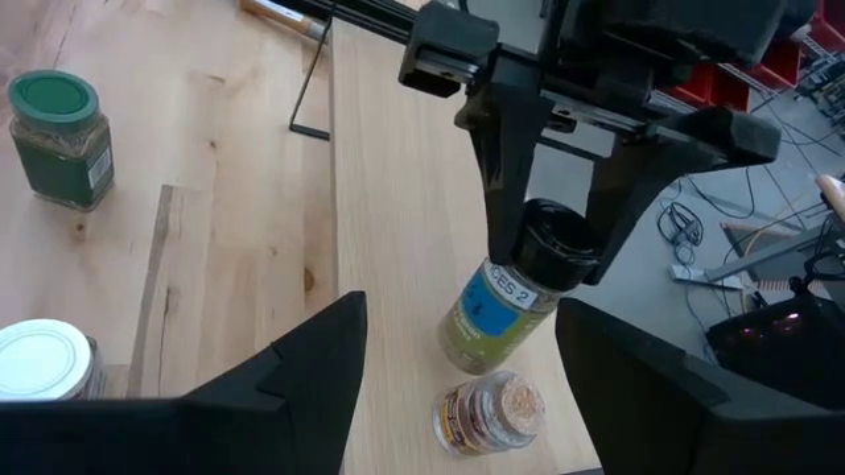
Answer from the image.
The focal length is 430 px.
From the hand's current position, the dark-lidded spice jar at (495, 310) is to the right.
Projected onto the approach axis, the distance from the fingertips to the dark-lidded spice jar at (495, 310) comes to 9.2 centimetres.
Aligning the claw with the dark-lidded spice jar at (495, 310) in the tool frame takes 2.5 centimetres right and 5.2 centimetres down.
